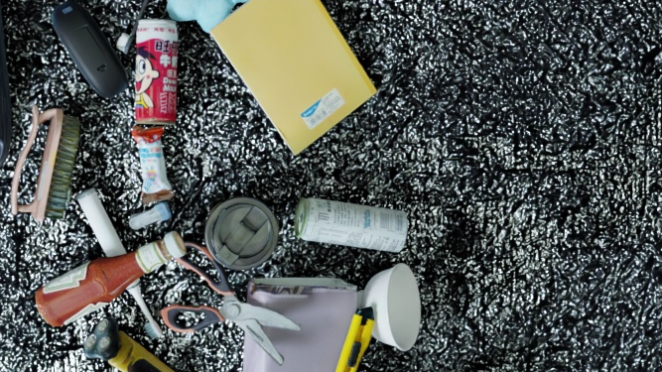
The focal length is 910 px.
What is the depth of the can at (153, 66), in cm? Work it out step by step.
Edges: (157, 19), (154, 125)
Physical size across the view ≈ 13.8 cm
Apparent size = √((157 − 154)² + (125 − 19)²) = 106 px
Distance = focal length × physical size / apparent size = 910 × 13.8 / 106 = 118.5 cm
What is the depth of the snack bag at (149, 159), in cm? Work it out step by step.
Edges: (147, 126), (158, 202)
Physical size across the view ≈ 10.2 cm
Apparent size = √((158 − 147)² + (202 − 126)²) = 77 px
Distance = focal length × physical size / apparent size = 910 × 10.2 / 77 = 120.5 cm
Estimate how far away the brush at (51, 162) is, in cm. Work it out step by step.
Edges: (56, 107), (36, 220)
Physical size across the view ≈ 14.7 cm
Apparent size = √((56 − 36)² + (220 − 107)²) = 115 px
Distance = focal length × physical size / apparent size = 910 × 14.7 / 115 = 116.3 cm
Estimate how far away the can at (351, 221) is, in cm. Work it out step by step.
Edges: (294, 217), (407, 232)
Physical size across the view ≈ 15.5 cm
Apparent size = √((407 − 294)² + (232 − 217)²) = 114 px
Distance = focal length × physical size / apparent size = 910 × 15.5 / 114 = 123.7 cm
